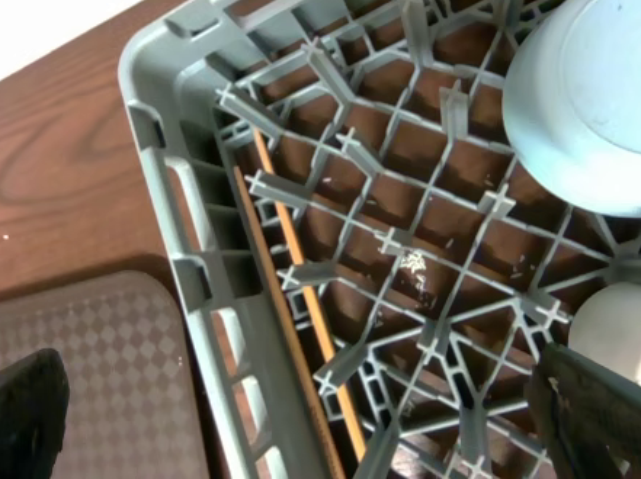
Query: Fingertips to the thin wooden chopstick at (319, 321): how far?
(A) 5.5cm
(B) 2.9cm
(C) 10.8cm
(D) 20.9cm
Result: (D) 20.9cm
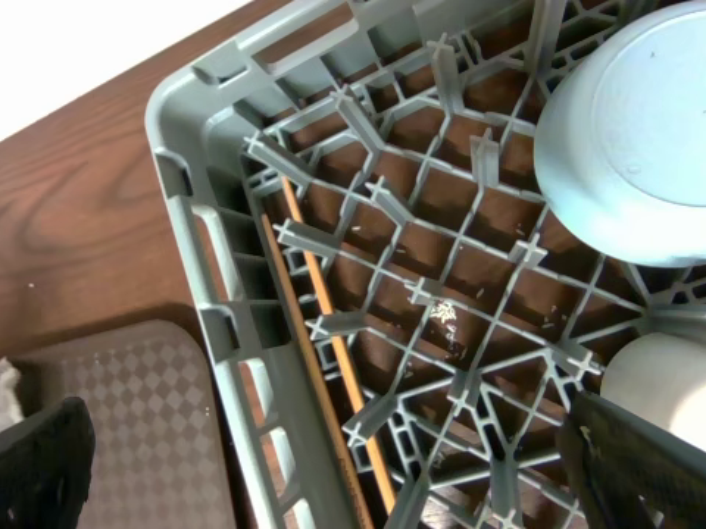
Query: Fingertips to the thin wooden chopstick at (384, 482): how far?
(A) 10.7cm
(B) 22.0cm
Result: (B) 22.0cm
